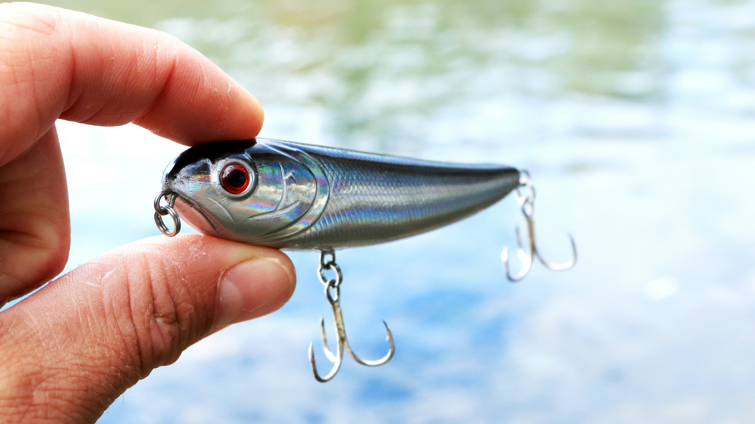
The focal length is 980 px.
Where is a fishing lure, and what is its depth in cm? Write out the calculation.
Pixel: (332, 205)
Opposite edges: (157, 196), (571, 238)
Span in the image = sqrt((571 - 157)^2 + (238 - 196)^2) = 416 px
Actual span: about 8.9 cm
Depth = focal length * actual span / span in the image = 980 * 8.9 / 416 = 21.0 cm
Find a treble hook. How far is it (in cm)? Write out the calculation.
Pixel: (340, 323)
Opposite edges: (323, 250), (335, 374)
Span in the image = sqrt((335 - 323)^2 + (374 - 250)^2) = 125 px
Actual span: about 3.0 cm
Depth = focal length * actual span / span in the image = 980 * 3.0 / 125 = 23.5 cm
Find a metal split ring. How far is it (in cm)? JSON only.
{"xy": [167, 212], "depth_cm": 20.3}
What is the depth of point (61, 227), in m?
0.217
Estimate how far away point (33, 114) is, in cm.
19.0
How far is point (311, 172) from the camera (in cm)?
20.9
